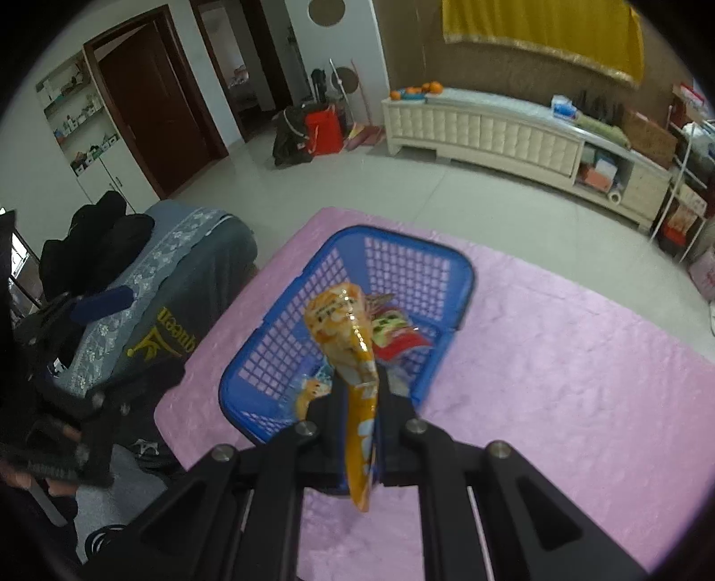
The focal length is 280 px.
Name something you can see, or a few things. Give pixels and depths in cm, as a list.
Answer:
- blue basket (465, 277): 26.4 cm
- orange snack packet (357, 354): 10.4 cm

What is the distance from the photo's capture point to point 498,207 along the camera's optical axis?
44.20 inches

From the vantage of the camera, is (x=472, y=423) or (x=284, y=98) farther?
(x=284, y=98)

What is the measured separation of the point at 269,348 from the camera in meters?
0.292

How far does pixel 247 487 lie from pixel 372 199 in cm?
138.2

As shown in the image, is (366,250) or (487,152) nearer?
(366,250)

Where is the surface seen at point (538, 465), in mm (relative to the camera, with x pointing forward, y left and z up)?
(236, -219, -196)

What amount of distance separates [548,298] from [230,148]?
2999mm

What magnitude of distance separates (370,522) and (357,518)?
1.6 cm

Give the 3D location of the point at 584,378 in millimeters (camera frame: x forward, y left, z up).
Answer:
(278, -318, -105)

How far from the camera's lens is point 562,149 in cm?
92.2

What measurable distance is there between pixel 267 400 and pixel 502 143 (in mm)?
1521

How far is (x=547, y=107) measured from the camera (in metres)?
0.956

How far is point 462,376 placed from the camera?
0.327 meters

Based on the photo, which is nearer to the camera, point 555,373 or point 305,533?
point 305,533

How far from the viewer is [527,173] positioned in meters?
1.155

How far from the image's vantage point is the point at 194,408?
14.26 inches

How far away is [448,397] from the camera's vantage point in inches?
12.41
